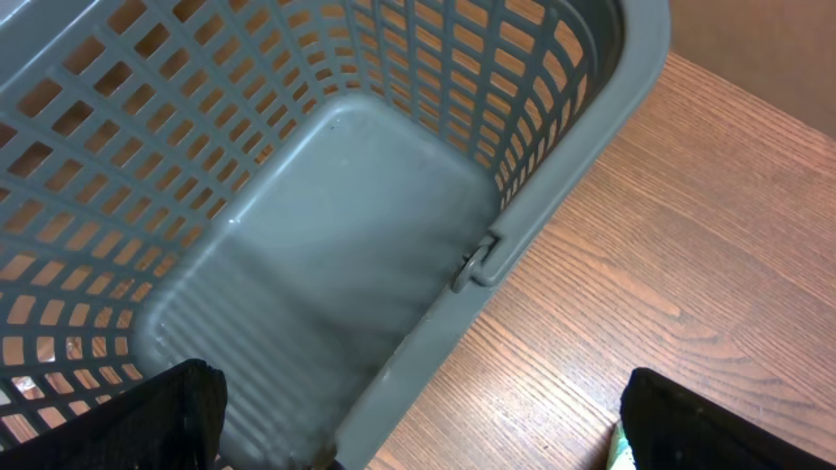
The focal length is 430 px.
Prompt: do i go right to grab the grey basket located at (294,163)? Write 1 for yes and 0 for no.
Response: 0

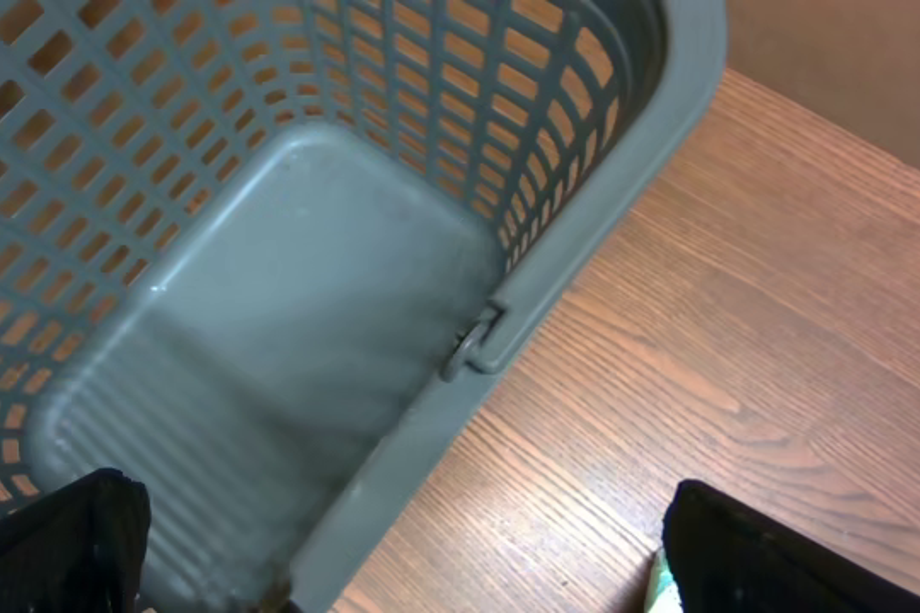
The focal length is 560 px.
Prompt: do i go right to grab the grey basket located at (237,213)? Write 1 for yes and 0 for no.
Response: 0

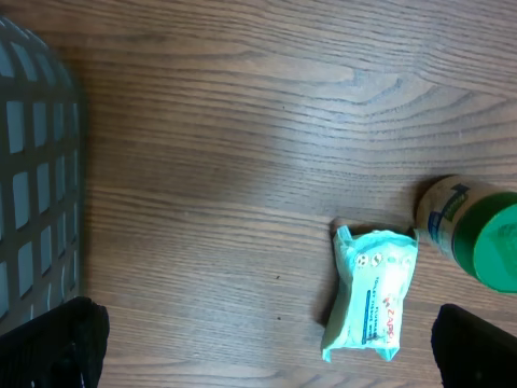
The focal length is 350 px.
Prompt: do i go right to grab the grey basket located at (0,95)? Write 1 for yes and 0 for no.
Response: 0

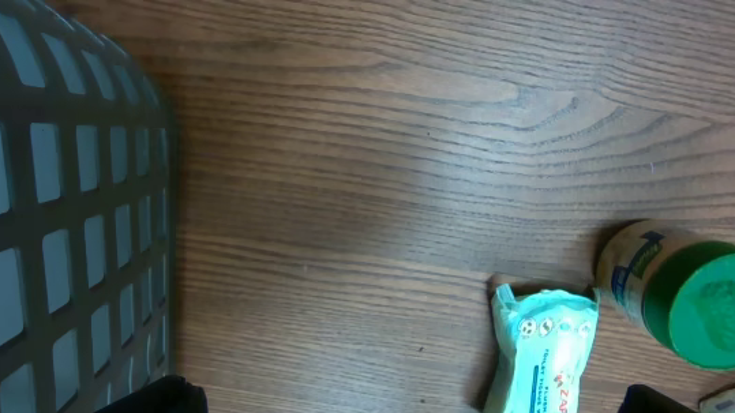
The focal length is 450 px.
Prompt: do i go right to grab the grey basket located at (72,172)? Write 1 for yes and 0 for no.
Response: 0

